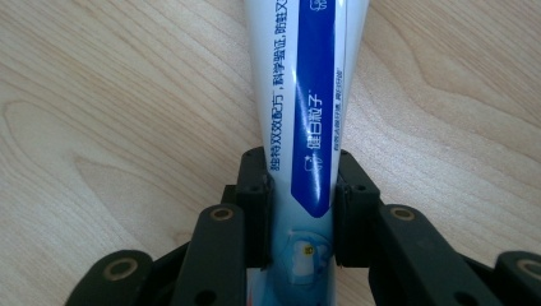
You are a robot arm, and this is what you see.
Estimate how far from the lens the tube at <306, 96> is.
1) 7.5 cm 2) 3.5 cm 3) 16.4 cm
1)

Give me the range from the camera to the spot at pixel <408, 19>.
1) 23.9 cm 2) 12.2 cm
2)

Can you tell if the spot at pixel <365, 167> is closer to the camera than the spot at pixel <463, 291>?
1) No 2) Yes
1)

Work out how far the spot at pixel <375, 120> is from the camera's viewpoint.
1) 12.1 cm 2) 20.8 cm
1)

